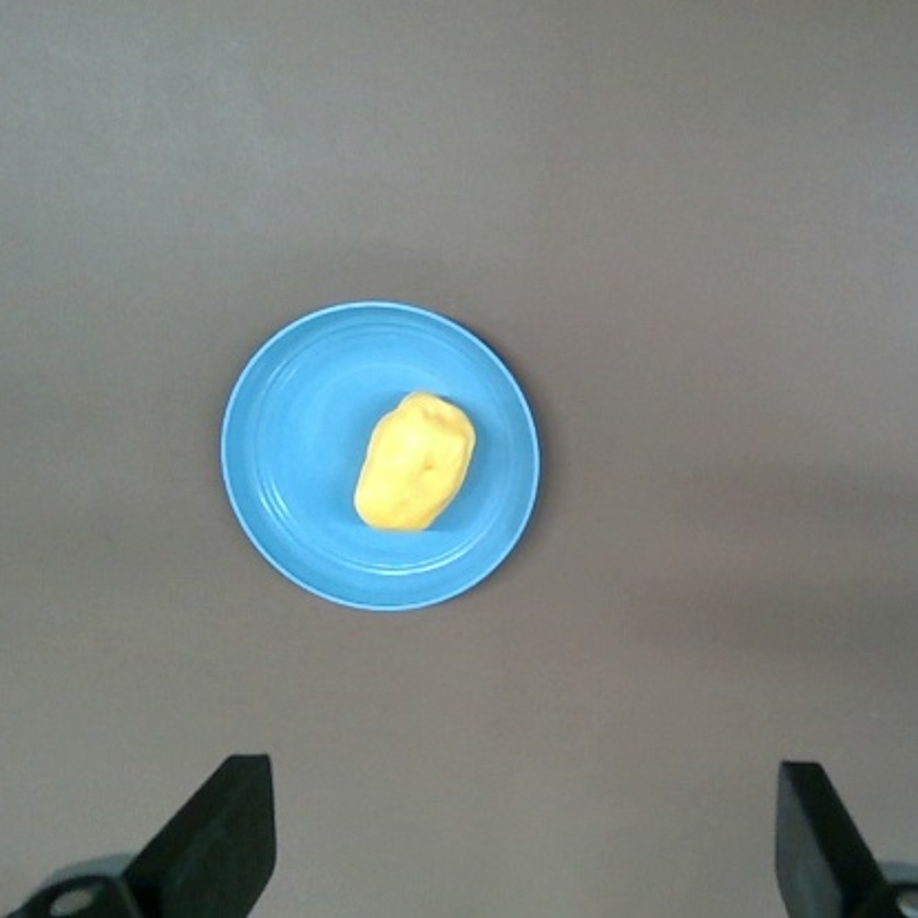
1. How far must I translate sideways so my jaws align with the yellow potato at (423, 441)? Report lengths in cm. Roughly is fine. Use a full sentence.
Measured sideways from the fingers, the position of the yellow potato at (423, 441) is 8 centimeters to the left.
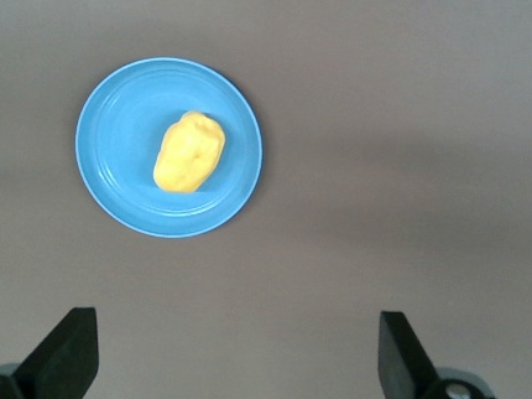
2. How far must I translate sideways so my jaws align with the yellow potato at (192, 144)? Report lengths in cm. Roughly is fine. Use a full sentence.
Measured sideways from the fingers, the position of the yellow potato at (192, 144) is 7 centimeters to the left.
